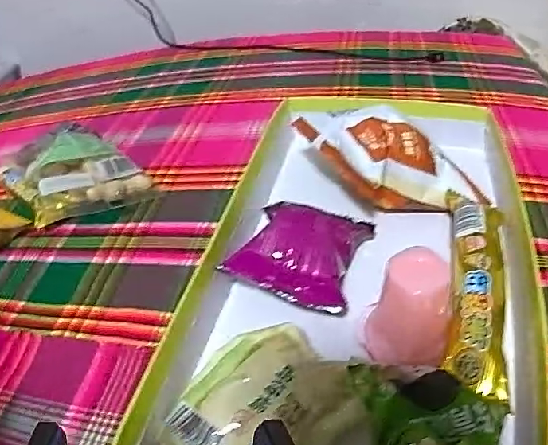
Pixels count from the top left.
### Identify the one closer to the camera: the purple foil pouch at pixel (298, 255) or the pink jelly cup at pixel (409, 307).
the pink jelly cup

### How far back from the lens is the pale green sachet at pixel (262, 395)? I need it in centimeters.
approximately 17.5 centimeters

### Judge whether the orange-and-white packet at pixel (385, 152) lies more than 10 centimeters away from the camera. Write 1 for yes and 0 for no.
1

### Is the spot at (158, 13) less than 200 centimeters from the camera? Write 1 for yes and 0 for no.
1

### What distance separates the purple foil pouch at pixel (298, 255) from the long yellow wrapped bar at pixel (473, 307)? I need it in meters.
approximately 0.082 meters

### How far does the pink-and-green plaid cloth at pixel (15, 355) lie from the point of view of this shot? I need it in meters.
approximately 0.234 meters

